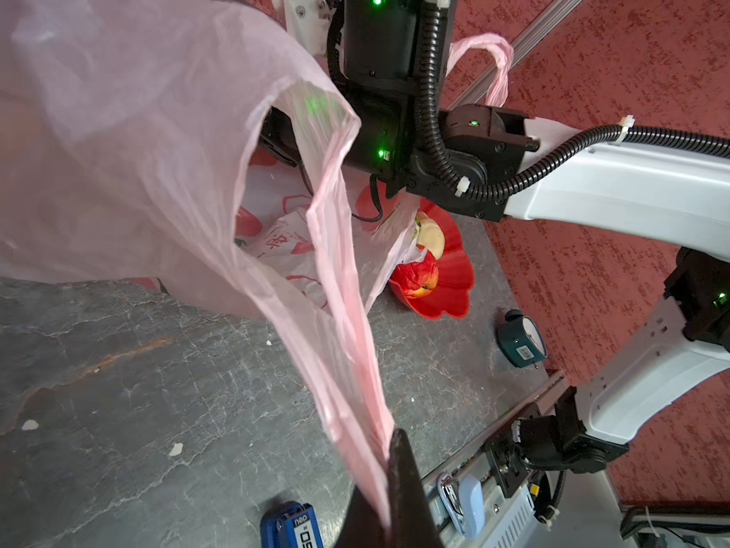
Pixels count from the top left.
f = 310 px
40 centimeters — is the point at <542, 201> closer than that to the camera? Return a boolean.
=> true
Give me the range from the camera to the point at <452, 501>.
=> 34.7 centimeters
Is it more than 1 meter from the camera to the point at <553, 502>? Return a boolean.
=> false
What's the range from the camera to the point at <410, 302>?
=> 41.5 centimeters
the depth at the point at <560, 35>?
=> 70.8 centimeters
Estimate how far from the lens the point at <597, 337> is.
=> 65.9 centimeters
